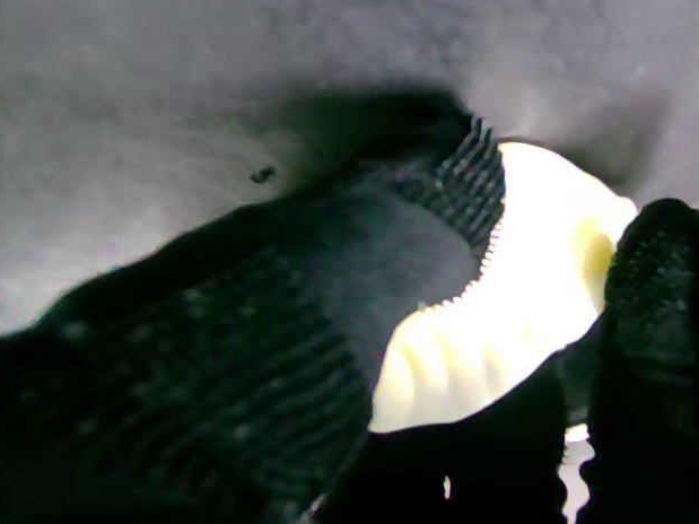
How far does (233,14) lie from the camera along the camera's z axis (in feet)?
0.237

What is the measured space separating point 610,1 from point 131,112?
63mm

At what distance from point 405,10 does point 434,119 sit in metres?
0.020

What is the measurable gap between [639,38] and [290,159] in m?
0.053

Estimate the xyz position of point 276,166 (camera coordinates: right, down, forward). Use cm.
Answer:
(-1.1, -1.4, 9.6)

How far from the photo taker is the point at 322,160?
3.81 inches

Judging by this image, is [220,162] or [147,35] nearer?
[147,35]

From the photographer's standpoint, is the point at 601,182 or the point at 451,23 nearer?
the point at 451,23

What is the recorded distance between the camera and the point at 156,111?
0.275 ft

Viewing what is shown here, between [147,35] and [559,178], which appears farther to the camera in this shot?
[559,178]

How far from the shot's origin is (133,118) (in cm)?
8.5

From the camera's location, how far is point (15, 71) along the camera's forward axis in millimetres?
76

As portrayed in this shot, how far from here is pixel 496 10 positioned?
0.075 meters

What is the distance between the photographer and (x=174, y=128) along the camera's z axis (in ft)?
0.286

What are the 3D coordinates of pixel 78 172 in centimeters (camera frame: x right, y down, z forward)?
(-3.7, -1.2, 9.2)

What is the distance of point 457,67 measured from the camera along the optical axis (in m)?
0.083

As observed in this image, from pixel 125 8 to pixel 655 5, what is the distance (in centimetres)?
6.4

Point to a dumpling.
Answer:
(508, 299)
